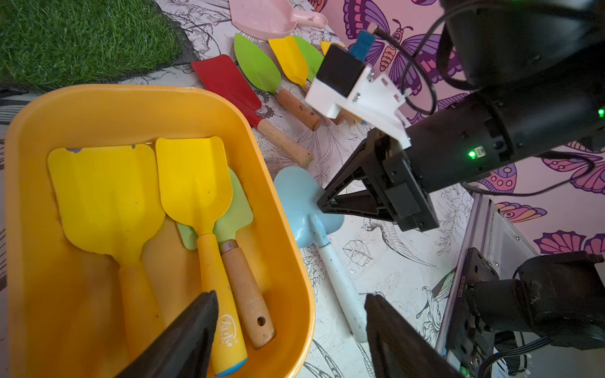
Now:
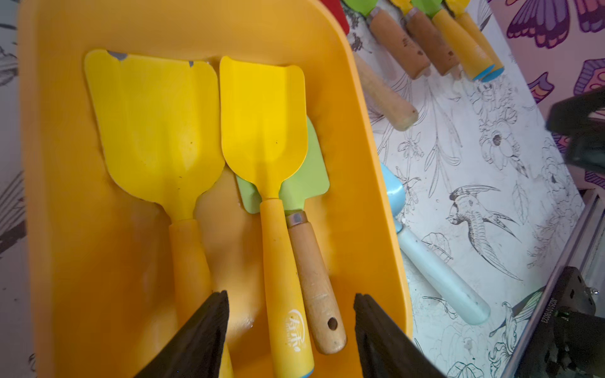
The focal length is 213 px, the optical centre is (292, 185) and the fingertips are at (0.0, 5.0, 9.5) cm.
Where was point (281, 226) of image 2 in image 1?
[215, 254]
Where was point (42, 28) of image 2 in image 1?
[21, 143]
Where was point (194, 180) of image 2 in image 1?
[140, 231]
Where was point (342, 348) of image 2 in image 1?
[271, 339]
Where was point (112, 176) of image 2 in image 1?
[68, 238]
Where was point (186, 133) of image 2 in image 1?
[131, 196]
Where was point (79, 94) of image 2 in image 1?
[43, 181]
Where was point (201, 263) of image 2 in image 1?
[147, 296]
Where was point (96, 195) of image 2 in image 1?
[56, 253]
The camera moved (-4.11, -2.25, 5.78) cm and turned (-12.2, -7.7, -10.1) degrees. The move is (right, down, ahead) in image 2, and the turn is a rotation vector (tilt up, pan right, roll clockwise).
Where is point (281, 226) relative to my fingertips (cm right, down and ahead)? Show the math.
In image 1: (215, 254)
Lens distortion: small
Corrected for the turn = (215, 254) rotated by (12.2, 7.7, 10.1) degrees = (242, 194)
Shift in x = 242 - 281 = -39 px
Pixels from centre = 242 - 292 = -50 px
Depth = (focal length * move right - pixels from centre * move ahead) / shift = (213 * (-4.11) - (-50) * 5.78) / (-39) = (-875.43 - (-289)) / (-39) = -586.43 / (-39) = 15.0 cm
Right of the camera: about -0.8 cm
Down from the camera: about 2.7 cm
From the fingertips = (right, down, depth) - fingertips = (-0.8, 2.7, 15.0) - (0.0, 5.0, 9.5) = (-0.8, -2.3, 5.5) cm
Between the fingers? no
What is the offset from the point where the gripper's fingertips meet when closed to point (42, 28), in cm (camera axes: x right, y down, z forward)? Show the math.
In image 1: (21, 143)
Lens distortion: small
Corrected for the turn = (21, 143) rotated by (12.2, 7.7, 10.1) degrees = (81, 60)
Shift in x = 81 - 42 = 39 px
Pixels from centre = 81 - 292 = -211 px
Depth = (focal length * move right - pixels from centre * move ahead) / shift = (213 * (-4.11) - (-211) * 5.78) / 39 = (-875.43 - (-1219.58)) / 39 = 344.15 / 39 = 8.8 cm
Right of the camera: about -10.4 cm
Down from the camera: about -6.2 cm
From the fingertips = (right, down, depth) - fingertips = (-10.4, -6.2, 8.8) - (0.0, 5.0, 9.5) = (-10.4, -11.2, -0.7) cm
Between the fingers? no
